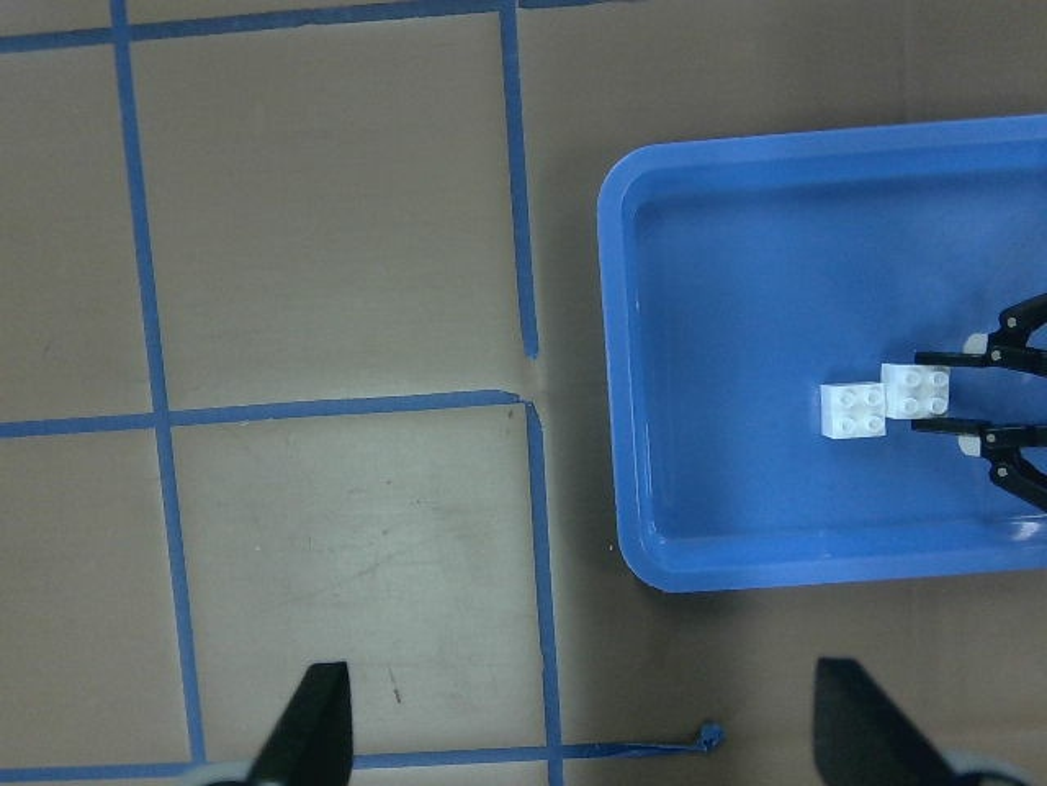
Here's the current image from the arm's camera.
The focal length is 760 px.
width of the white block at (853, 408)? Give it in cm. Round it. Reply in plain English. roughly 4 centimetres
